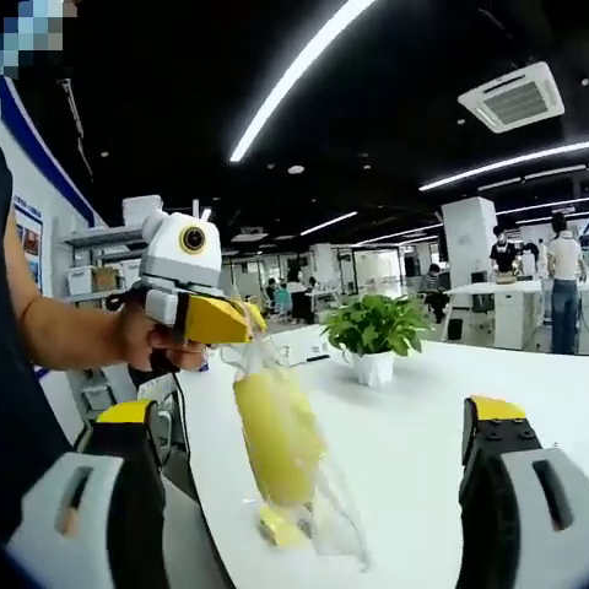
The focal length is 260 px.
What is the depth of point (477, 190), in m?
4.390
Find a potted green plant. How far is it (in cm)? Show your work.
Location: (374, 329)
Edge pixels: (354, 298), (399, 355)
Apparent span = √((399 - 354)² + (355 - 298)²) = 73 px
Physical span ≈ 24.4 cm
Distance from the camera = focal length · physical span / apparent span = 260 · 24.4 / 73 = 86.9 cm
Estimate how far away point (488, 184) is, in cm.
400.3
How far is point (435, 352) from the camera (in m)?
1.053
